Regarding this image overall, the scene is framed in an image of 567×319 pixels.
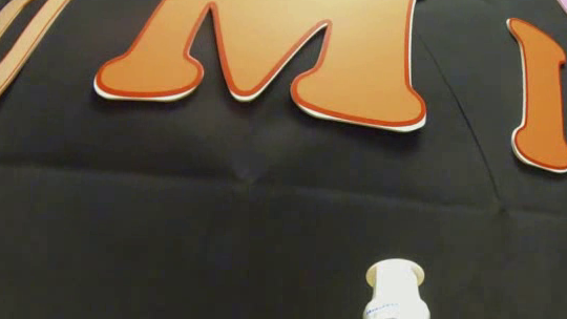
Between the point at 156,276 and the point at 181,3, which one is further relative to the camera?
the point at 181,3

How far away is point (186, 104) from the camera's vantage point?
331 millimetres

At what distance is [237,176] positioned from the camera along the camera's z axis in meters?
0.320

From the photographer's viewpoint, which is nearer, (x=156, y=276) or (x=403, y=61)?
(x=156, y=276)

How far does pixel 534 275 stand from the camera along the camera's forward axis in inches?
13.23

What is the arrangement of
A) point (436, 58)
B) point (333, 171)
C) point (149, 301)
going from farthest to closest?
point (436, 58), point (333, 171), point (149, 301)

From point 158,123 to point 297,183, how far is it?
158 mm

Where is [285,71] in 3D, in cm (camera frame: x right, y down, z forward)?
(-0.4, -10.8, 36.0)

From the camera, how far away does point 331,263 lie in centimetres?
31.0

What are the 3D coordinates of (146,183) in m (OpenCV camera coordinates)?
(-0.133, 0.018, 0.303)

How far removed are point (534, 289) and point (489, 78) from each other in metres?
0.363

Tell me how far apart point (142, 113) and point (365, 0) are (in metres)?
0.323

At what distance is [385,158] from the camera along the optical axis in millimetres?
355

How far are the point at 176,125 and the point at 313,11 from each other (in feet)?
0.740

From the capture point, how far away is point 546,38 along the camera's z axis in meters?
0.497

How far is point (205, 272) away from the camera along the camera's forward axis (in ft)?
0.947

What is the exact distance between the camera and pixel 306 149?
0.339 metres

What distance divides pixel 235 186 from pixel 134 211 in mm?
102

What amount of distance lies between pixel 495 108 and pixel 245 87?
13.20 inches

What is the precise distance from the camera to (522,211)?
0.363 meters

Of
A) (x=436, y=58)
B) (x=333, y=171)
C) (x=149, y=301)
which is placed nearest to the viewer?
(x=149, y=301)

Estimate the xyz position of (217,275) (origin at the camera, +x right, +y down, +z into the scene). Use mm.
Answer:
(-66, 114, 290)

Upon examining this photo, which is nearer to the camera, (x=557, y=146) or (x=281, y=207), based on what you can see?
(x=281, y=207)
